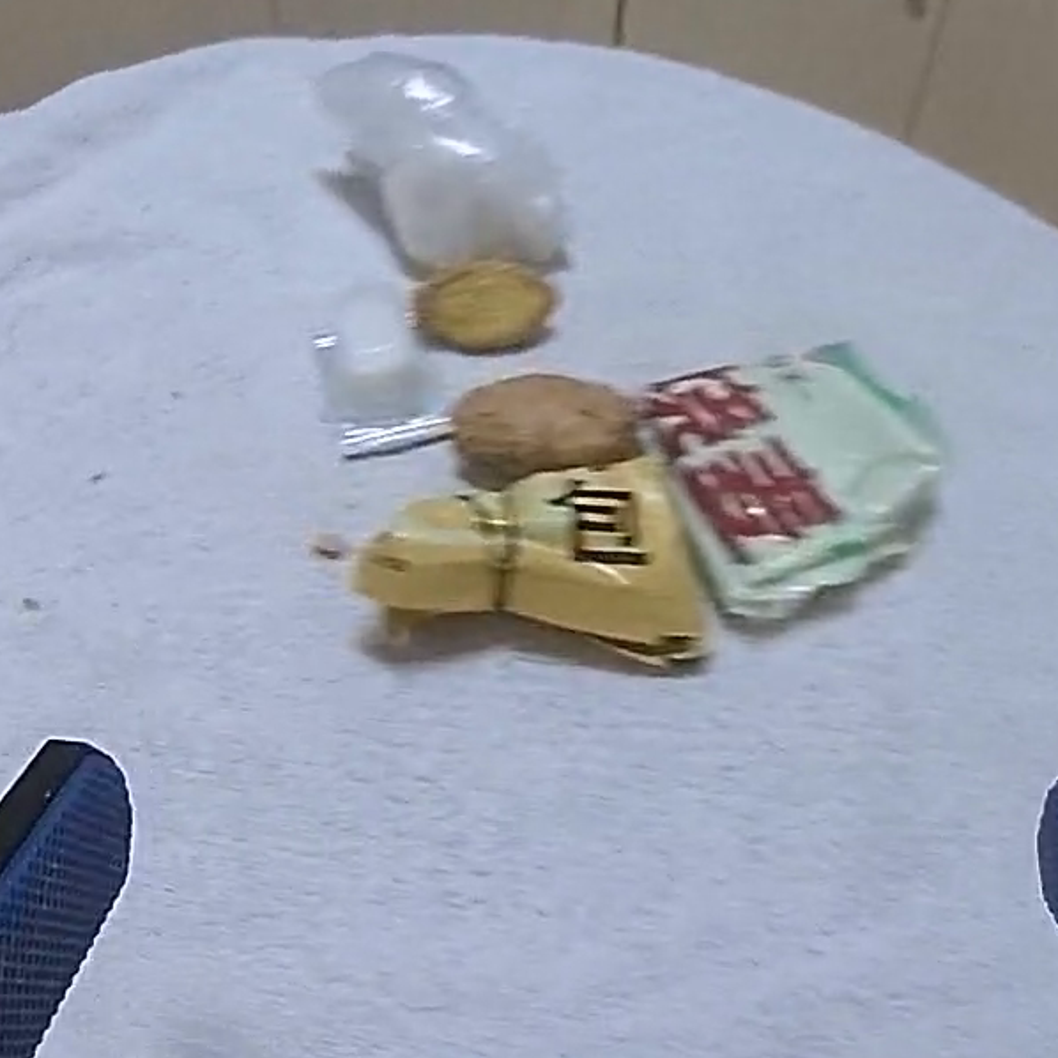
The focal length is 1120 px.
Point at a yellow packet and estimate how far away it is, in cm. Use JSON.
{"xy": [590, 549], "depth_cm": 25.5}
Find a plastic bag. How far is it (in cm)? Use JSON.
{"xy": [462, 181], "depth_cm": 35.3}
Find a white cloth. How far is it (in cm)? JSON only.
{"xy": [490, 956], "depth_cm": 21.3}
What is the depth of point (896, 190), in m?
0.403
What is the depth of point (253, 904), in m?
0.215
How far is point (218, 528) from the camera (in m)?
0.281
